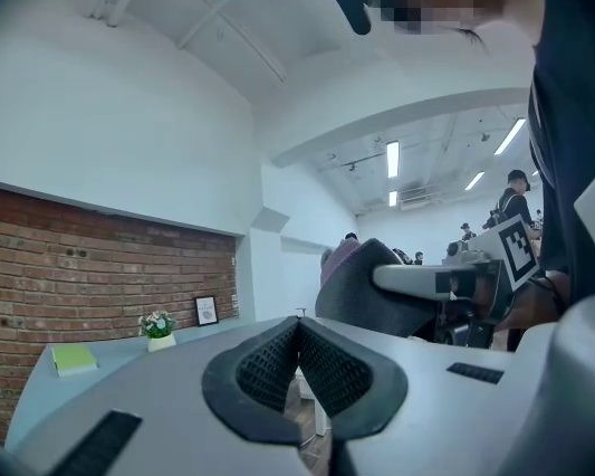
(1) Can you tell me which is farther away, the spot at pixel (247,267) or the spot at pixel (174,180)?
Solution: It would be the spot at pixel (247,267).
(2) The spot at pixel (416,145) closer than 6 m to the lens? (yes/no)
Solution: Yes
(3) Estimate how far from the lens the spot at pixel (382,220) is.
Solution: Its depth is about 5.3 m.
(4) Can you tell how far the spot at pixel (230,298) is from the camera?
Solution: That's 1.3 m.
